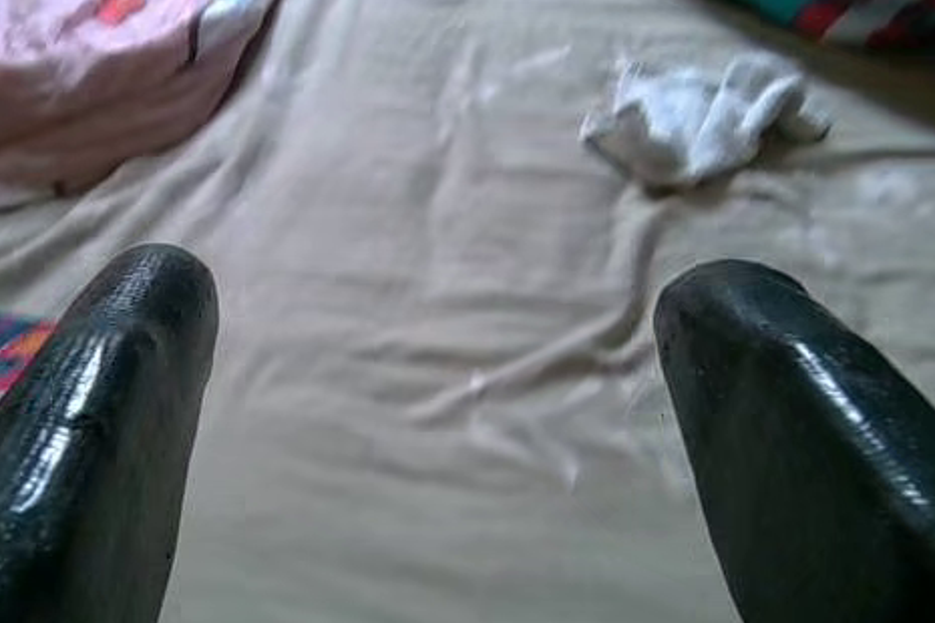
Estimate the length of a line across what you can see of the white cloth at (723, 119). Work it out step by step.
Real span ≈ 20.2 cm
Endpoints: (581, 132), (823, 111)
Span in the image = √((823 - 581)² + (132 - 111)²) = 243 px
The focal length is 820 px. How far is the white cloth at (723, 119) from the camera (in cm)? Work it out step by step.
Distance from the camera = focal length × real span / span in the image = 820 × 20.2 / 243 = 68.2 cm
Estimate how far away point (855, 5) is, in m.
0.687
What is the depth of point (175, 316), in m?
0.086
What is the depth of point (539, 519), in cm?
43.0
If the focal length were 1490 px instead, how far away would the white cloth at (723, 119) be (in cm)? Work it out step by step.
Distance from the camera = focal length × real span / span in the image = 1490 × 20.2 / 243 = 123.9 cm
